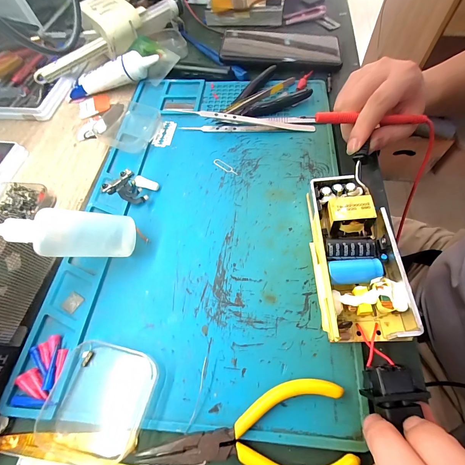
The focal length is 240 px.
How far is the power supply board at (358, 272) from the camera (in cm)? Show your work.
Edges: (350, 175), (377, 342)
True size ~ 13.2 cm
Size in pixels = sqrt((377 - 350)**2 + (342 - 175)**2) = 169 px
Depth = focal length * true size / size in pixels = 240 * 13.2 / 169 = 18.7 cm
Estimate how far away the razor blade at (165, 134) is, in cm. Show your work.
Edges: (169, 121), (159, 147)
True size ~ 3.3 cm
Size in pixels = sqrt((169 - 159)**2 + (147 - 121)**2) = 28 px
Depth = focal length * true size / size in pixels = 240 * 3.3 / 28 = 28.3 cm
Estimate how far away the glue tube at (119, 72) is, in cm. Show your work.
Edges: (69, 95), (159, 55)
True size ~ 12.9 cm
Size in pixels = sqrt((159 - 69)**2 + (95 - 55)**2) = 98 px
Depth = focal length * true size / size in pixels = 240 * 12.9 / 98 = 31.6 cm
